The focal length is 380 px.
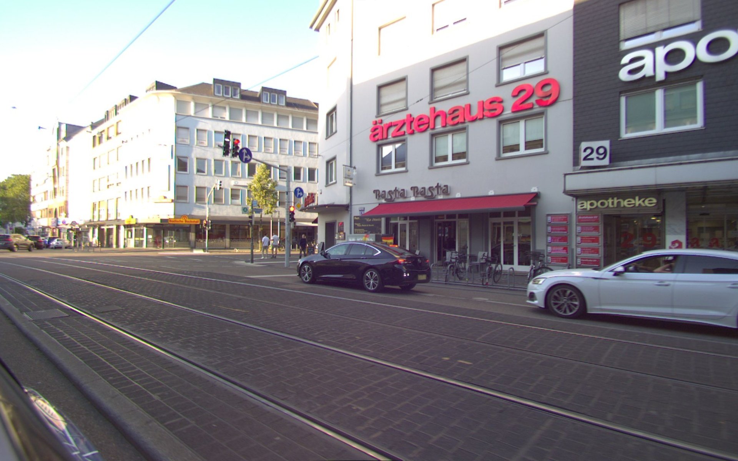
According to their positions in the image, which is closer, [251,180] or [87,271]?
[87,271]

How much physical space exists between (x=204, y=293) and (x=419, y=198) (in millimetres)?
11656

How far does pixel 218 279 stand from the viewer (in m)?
13.0

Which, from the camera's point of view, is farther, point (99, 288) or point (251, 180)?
point (251, 180)

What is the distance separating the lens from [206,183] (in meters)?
42.1

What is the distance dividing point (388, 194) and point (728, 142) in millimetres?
12816

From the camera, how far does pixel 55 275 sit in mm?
14217

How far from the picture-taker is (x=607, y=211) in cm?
1355

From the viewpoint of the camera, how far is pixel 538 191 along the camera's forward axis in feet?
49.4

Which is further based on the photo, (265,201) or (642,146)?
(265,201)

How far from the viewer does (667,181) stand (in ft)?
36.7

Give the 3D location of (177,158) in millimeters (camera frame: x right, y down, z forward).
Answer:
(-19930, -7372, 41031)

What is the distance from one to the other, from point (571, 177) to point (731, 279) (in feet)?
24.4

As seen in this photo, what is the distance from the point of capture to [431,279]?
1107 cm

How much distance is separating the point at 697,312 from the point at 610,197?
8.38 metres

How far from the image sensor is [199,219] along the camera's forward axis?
41646 mm

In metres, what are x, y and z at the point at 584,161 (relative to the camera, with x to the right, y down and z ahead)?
(7.45, -2.21, 12.93)

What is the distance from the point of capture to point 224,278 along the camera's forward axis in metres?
13.4

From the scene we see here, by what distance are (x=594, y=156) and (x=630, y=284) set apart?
7558mm

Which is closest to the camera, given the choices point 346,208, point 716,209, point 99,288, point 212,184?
point 99,288

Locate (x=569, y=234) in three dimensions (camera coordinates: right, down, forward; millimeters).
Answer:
(7708, 184, 14328)

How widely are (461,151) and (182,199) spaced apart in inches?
1322

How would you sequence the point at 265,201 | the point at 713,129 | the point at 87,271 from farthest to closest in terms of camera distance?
the point at 265,201 > the point at 87,271 > the point at 713,129
